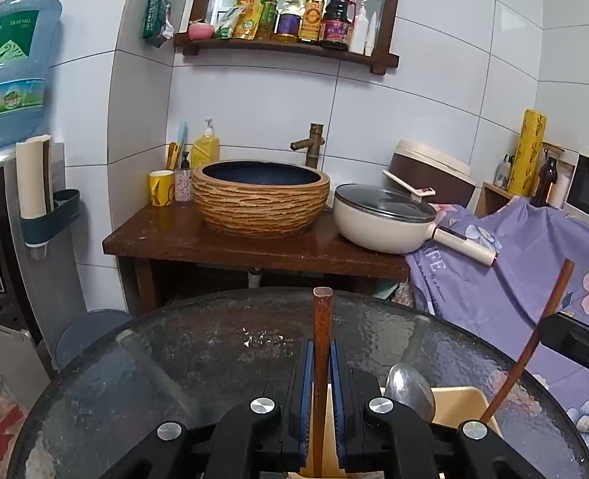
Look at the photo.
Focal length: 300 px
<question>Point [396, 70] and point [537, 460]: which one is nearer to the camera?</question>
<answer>point [537, 460]</answer>
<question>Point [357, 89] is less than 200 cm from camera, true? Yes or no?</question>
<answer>yes</answer>
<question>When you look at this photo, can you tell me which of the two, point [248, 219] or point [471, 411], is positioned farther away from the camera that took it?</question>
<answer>point [248, 219]</answer>
